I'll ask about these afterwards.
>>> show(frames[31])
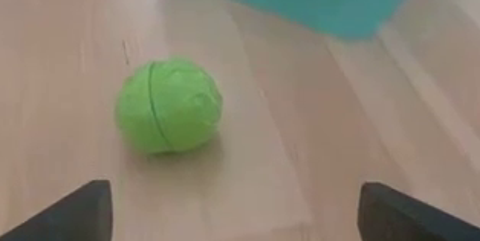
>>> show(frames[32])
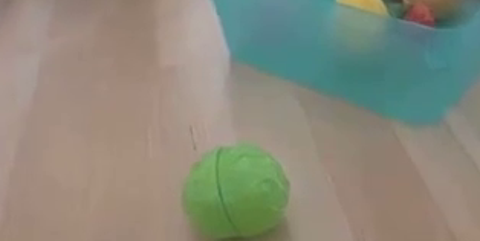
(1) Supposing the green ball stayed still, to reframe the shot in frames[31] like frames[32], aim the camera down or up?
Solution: up
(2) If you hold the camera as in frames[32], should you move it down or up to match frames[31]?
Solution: down
